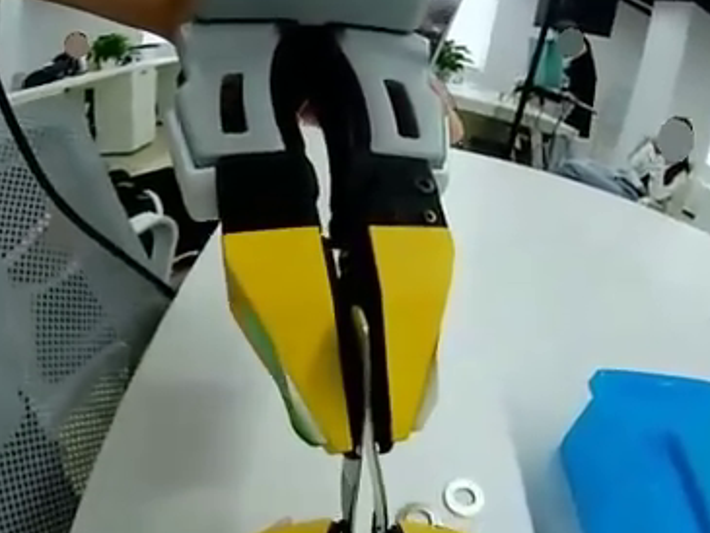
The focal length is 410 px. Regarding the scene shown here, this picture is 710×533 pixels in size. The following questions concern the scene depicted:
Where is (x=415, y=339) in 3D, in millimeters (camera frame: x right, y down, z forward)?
(13, 15, 84)

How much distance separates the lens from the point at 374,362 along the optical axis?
8.5 cm

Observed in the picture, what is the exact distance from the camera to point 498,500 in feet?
0.533

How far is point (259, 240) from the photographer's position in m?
0.083

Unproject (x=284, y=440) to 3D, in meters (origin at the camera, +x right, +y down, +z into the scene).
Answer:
(-0.034, 0.081, 0.180)

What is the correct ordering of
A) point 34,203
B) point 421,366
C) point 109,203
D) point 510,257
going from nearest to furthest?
point 421,366 → point 34,203 → point 109,203 → point 510,257

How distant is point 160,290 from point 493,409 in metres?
0.228

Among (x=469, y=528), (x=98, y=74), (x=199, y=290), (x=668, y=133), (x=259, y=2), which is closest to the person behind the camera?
(x=259, y=2)

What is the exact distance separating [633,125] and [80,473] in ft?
15.516

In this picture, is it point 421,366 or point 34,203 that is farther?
point 34,203

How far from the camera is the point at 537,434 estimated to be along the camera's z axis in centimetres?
20.1

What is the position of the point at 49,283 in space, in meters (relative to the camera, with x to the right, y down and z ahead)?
(-0.174, 0.001, 0.188)

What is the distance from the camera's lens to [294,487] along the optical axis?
0.522 feet

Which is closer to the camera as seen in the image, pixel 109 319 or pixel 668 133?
pixel 109 319

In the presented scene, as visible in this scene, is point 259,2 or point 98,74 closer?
point 259,2

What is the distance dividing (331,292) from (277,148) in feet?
0.127

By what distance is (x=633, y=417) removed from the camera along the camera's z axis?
0.185 metres

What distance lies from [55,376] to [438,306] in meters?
0.214

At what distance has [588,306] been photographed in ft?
1.099

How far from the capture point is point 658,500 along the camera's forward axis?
15.9 cm

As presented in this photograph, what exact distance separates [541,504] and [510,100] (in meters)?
2.627

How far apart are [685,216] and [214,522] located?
13.191 ft

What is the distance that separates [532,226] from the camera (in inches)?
18.88
